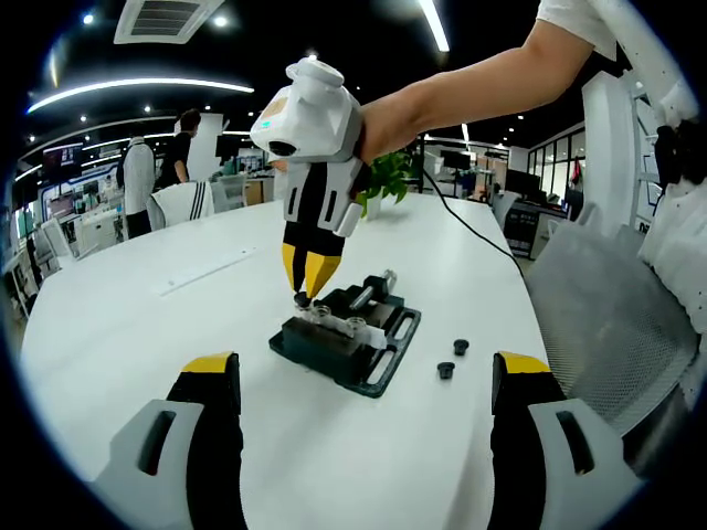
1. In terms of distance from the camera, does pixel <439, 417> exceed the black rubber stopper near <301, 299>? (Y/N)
N
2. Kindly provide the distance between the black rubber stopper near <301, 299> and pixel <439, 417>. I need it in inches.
7.0 in
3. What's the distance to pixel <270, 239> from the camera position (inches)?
25.4 in
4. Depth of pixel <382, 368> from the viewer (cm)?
23.1 cm
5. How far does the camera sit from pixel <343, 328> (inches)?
8.6 in
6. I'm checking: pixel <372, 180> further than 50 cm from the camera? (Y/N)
Y
